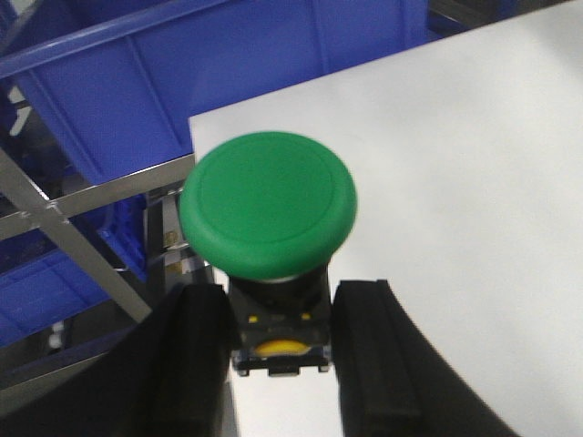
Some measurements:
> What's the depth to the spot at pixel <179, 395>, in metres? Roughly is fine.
0.08 metres
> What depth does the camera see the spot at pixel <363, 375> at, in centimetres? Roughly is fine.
8 centimetres
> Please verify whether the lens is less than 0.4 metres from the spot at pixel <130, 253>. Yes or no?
no
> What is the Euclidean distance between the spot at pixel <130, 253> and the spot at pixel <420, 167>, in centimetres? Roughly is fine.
62 centimetres
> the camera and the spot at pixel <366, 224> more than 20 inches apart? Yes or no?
no
